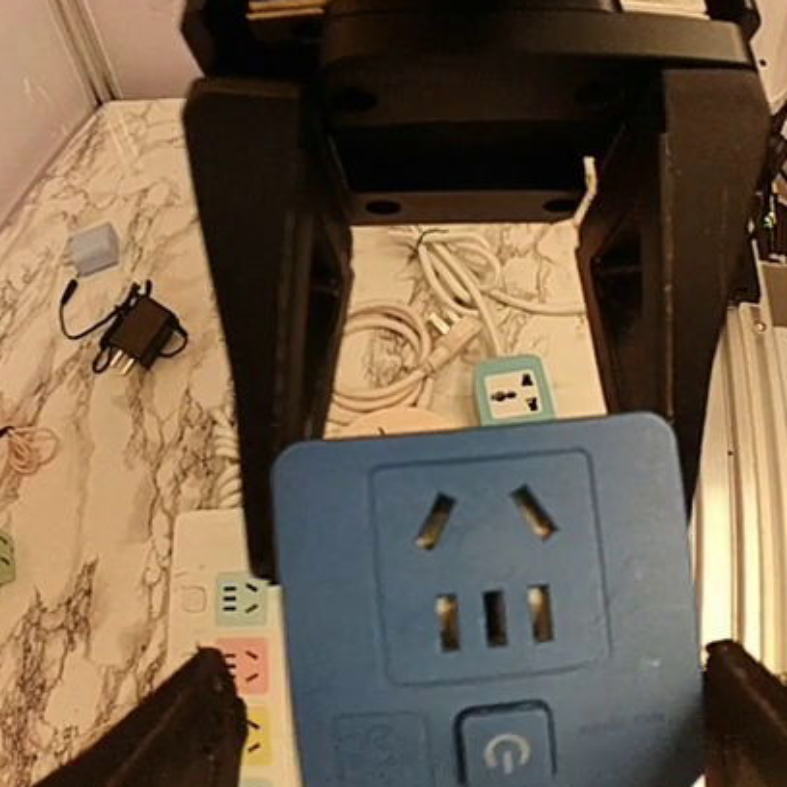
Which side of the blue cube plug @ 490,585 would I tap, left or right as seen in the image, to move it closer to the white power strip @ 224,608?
right
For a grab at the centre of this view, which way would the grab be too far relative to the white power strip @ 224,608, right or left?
right
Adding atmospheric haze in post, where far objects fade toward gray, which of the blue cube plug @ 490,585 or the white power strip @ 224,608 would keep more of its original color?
the blue cube plug
